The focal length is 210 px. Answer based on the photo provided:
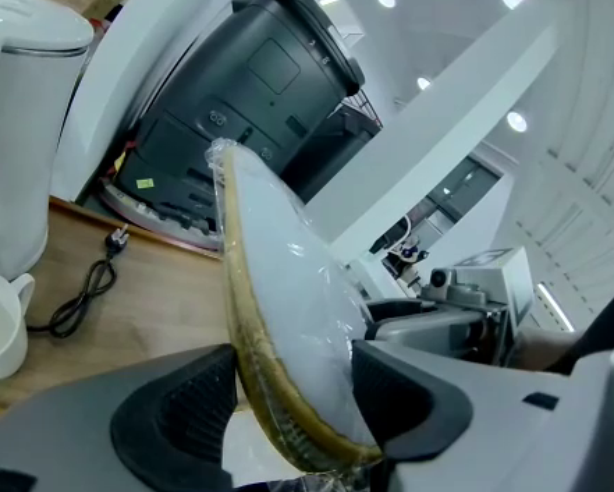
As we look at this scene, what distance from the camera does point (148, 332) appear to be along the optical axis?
8.77 inches

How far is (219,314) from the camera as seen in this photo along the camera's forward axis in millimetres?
332

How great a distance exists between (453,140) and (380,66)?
208.10 inches

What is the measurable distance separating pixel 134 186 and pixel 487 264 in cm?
90.0

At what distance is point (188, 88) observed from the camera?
49.4 centimetres

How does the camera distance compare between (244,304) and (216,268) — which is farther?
(216,268)

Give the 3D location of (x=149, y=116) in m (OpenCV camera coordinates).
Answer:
(-0.517, -0.434, 0.528)

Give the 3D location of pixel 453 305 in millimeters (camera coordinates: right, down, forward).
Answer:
(137, 56, 172)

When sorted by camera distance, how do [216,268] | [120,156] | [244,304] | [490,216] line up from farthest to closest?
1. [490,216]
2. [120,156]
3. [216,268]
4. [244,304]

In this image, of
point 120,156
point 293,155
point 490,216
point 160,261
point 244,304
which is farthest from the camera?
point 490,216

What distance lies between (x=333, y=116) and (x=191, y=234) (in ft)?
3.084

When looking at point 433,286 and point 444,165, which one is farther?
point 444,165

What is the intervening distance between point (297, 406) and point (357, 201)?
2.349 ft

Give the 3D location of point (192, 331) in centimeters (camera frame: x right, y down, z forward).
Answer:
(-17.0, 12.8, 27.6)

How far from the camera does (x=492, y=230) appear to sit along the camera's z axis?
3.565m

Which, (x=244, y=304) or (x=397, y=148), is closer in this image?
(x=244, y=304)

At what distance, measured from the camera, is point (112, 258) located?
23.0 centimetres

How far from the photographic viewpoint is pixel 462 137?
607 millimetres

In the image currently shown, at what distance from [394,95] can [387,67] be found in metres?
0.750

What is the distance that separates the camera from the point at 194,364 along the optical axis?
0.061m

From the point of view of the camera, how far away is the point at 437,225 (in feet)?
15.848

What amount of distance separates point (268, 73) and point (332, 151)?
0.561 meters

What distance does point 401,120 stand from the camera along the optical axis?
69.5cm
